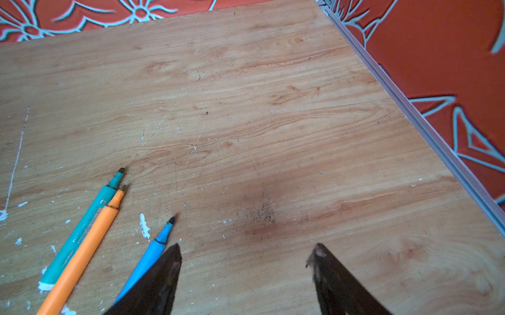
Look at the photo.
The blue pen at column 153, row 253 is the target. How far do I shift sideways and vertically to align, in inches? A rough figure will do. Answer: Left: 4 inches, down: 3 inches
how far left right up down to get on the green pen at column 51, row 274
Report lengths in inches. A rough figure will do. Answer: Left: 7 inches, down: 3 inches
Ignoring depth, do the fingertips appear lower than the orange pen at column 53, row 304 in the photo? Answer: No
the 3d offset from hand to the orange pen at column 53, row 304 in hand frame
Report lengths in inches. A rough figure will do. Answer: Left: 7 inches, down: 4 inches, forward: 1 inch
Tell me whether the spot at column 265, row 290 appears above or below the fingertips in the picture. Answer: Below
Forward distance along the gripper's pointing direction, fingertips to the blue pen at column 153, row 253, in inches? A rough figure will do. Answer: 2 inches
